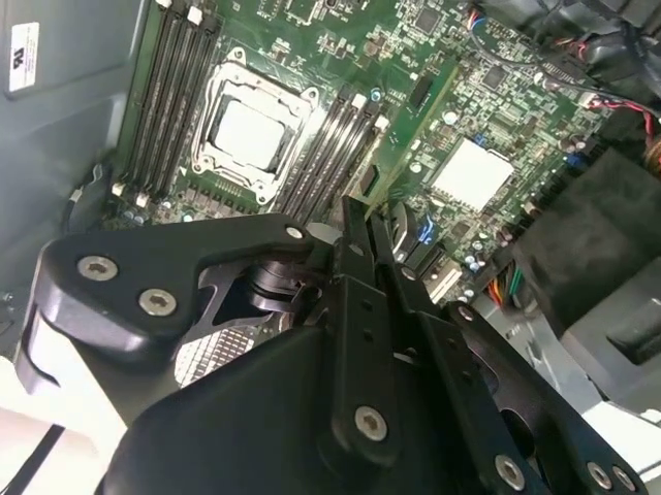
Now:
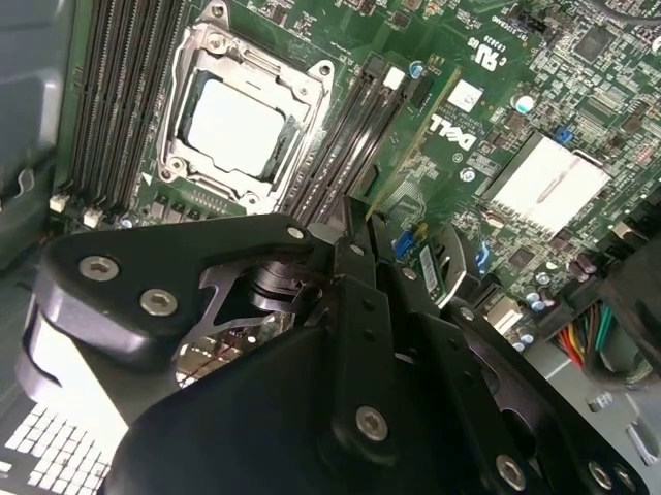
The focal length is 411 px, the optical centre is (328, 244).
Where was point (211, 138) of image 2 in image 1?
[231, 141]
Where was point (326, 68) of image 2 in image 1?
[313, 93]
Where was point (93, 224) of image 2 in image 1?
[143, 204]
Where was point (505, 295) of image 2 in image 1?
[451, 259]
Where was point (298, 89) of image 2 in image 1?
[294, 107]
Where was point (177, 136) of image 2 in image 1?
[207, 140]
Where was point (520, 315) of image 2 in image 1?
[460, 273]
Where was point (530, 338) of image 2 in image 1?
[471, 293]
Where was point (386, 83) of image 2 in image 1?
[354, 104]
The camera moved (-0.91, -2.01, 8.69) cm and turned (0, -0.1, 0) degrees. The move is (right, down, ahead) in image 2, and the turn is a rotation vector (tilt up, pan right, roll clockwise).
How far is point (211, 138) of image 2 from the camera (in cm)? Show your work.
In image 1: (231, 141)
Lens distortion: small
Corrected for the turn = (231, 141) rotated by (0, 0.1, 0) degrees = (232, 141)
Parallax in x = 232 - 211 = 21 px
Pixels from centre = 232 - 328 = -96 px
Depth = (focal length * move right - pixels from centre * move ahead) / parallax = (411 * (-0.91) - (-96) * 8.69) / 21 = (-374.01 - (-834.24)) / 21 = 460.23 / 21 = 21.9 cm
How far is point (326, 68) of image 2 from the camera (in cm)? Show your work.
In image 1: (313, 93)
Lens distortion: small
Corrected for the turn = (313, 93) rotated by (0, 0.1, 0) degrees = (314, 93)
Parallax in y = 93 - 68 = 25 px
Pixels from centre = 93 - 244 = -151 px
Depth = (focal length * move down - pixels from centre * move ahead) / parallax = (411 * (-2.01) - (-151) * 8.69) / 25 = (-826.11 - (-1312.19)) / 25 = 486.08 / 25 = 19.4 cm
